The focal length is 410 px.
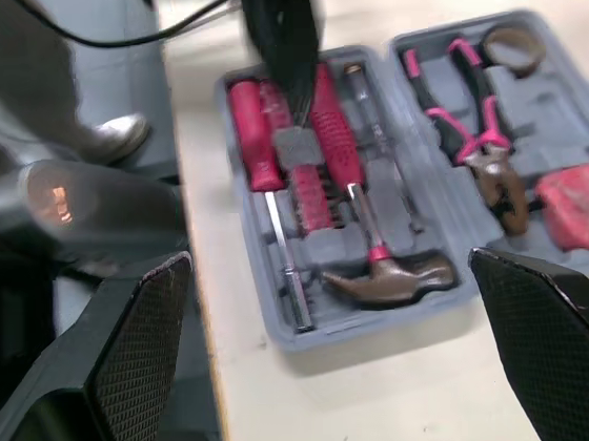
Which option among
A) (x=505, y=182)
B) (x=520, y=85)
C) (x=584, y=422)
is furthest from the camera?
(x=520, y=85)

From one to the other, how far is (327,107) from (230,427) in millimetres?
210

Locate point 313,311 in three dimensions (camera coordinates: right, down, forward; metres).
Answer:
(0.011, 0.053, 0.236)

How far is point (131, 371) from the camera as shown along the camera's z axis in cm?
6.6

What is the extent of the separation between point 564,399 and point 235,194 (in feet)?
0.766

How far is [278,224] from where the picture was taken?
0.254 metres

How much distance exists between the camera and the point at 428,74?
0.980ft

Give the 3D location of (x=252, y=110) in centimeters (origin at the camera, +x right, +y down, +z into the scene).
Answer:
(-2.9, -7.6, 28.5)

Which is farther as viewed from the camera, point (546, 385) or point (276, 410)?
point (276, 410)

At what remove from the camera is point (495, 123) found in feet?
0.892

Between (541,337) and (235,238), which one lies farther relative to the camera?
(235,238)

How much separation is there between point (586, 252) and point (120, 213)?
1.223ft

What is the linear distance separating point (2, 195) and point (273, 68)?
0.950 feet

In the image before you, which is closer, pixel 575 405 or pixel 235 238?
pixel 575 405

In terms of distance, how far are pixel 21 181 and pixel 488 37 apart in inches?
15.24

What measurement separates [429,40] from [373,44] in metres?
0.044

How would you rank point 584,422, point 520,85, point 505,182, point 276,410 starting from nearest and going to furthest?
point 584,422, point 276,410, point 505,182, point 520,85

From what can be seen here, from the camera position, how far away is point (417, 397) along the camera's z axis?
220 mm

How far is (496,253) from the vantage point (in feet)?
0.310

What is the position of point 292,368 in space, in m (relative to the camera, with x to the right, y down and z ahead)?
(-0.001, 0.084, 0.230)

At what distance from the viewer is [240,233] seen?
0.267 metres

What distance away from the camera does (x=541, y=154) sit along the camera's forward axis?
26.4cm

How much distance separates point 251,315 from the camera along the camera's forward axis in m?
0.244
